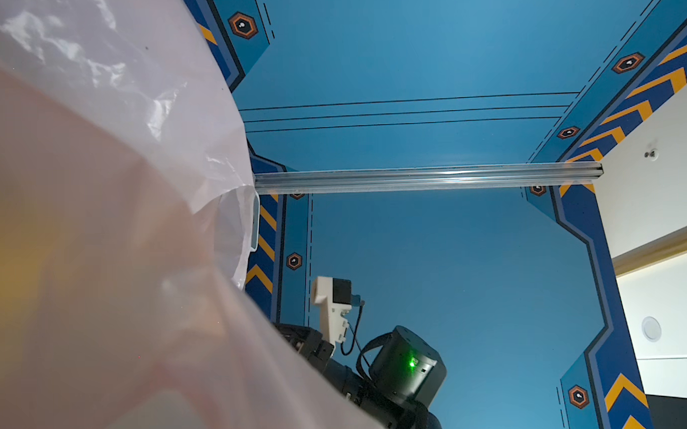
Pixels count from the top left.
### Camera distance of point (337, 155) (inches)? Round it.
35

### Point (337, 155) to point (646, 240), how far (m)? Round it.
2.17

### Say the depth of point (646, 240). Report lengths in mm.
2006

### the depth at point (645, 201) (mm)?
2025

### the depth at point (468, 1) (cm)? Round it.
53

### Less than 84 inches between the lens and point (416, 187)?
Yes

